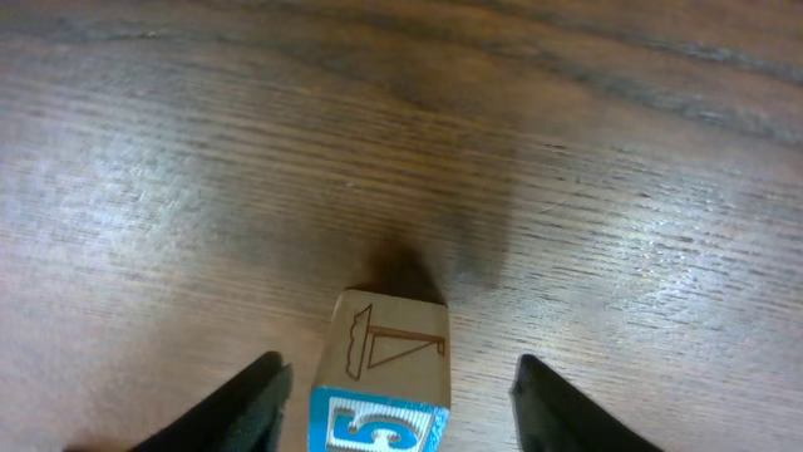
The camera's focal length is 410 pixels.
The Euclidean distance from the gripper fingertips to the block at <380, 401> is 0.011 m.
